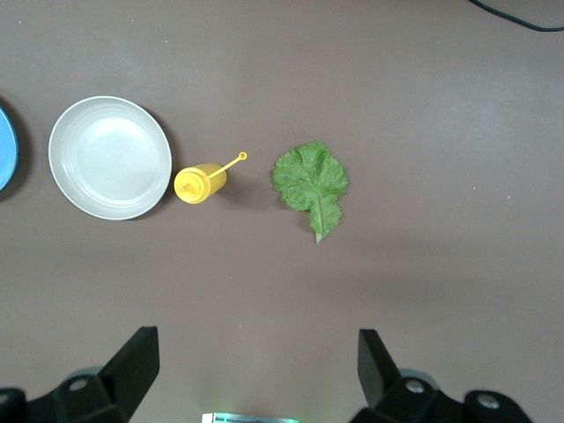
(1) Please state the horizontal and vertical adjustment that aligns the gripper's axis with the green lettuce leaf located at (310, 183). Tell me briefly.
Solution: Correction is 2.3 in right and 2.4 in up.
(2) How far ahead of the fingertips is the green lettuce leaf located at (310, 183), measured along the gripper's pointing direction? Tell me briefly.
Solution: That'd be 16.4 in.
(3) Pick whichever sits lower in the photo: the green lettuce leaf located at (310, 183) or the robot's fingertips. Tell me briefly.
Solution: In the photo, the robot's fingertips appear lower than the green lettuce leaf located at (310, 183).
